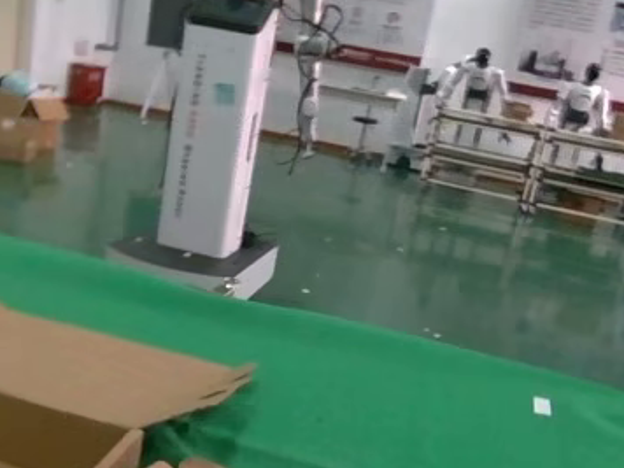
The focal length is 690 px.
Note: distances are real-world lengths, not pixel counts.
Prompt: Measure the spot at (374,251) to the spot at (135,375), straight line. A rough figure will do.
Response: It comes to 3.5 metres.

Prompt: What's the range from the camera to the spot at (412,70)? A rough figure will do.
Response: Its depth is about 6.4 metres.

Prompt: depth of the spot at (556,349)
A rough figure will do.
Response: 3.0 metres, roughly.

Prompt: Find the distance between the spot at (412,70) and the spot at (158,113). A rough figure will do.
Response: They're about 2.7 metres apart.

